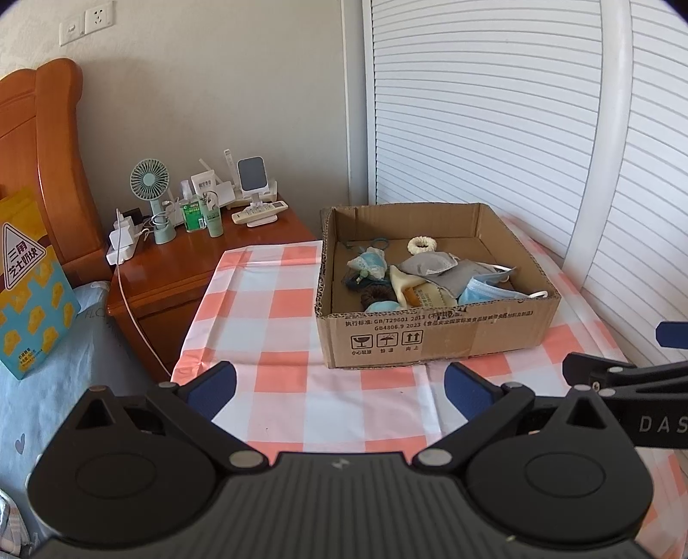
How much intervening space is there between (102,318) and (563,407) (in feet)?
2.416

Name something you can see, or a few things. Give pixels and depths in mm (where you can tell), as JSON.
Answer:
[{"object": "small green fan", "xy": [149, 181], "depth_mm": 639}, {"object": "cardboard box", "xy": [434, 336], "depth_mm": 300}, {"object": "yellowish pouch", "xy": [413, 293], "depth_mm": 367}, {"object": "wooden nightstand", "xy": [181, 267], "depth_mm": 618}, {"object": "cream scrunchie", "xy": [422, 245]}, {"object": "blue mask", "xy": [490, 291], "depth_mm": 318}]

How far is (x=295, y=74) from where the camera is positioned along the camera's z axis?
0.802 m

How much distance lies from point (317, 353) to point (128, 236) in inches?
23.47

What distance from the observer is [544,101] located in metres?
0.400

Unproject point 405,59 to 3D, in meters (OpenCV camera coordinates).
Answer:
(0.172, -0.607, 0.679)

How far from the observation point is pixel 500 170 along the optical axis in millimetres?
565

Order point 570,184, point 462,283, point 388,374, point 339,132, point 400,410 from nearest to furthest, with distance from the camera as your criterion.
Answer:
point 400,410 → point 388,374 → point 462,283 → point 570,184 → point 339,132

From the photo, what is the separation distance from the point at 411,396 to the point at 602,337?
0.283 metres

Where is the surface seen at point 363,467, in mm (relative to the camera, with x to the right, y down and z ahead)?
(5, 36, 57)

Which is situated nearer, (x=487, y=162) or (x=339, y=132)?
(x=487, y=162)

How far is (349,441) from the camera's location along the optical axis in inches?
10.57

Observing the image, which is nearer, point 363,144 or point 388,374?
point 388,374

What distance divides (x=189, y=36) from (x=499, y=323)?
97.9cm

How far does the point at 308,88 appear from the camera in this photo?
0.843m

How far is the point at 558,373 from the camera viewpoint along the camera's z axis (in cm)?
29.3

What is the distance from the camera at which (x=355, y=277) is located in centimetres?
40.1

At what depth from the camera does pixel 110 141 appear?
661mm
